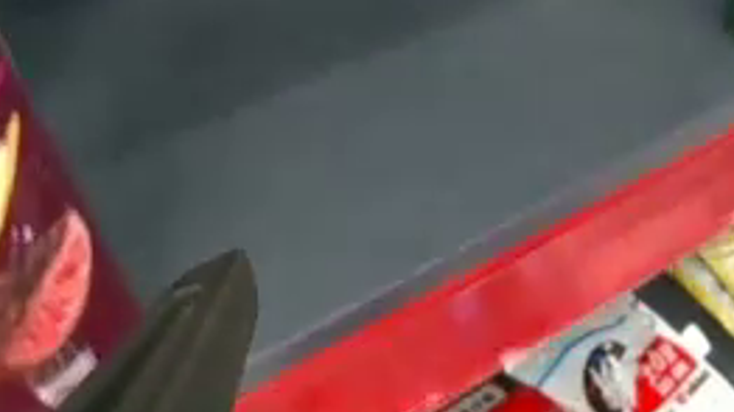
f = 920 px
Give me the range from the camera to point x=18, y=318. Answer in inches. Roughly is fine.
It's roughly 11 inches from the lens.

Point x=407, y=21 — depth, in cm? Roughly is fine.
It's roughly 47 centimeters from the lens.

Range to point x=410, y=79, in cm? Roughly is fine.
It's roughly 43 centimeters from the lens.

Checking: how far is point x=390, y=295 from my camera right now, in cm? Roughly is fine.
About 32 centimeters from the camera.

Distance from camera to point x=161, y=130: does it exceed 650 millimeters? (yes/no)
No.

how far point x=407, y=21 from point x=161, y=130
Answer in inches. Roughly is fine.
It's about 5 inches.

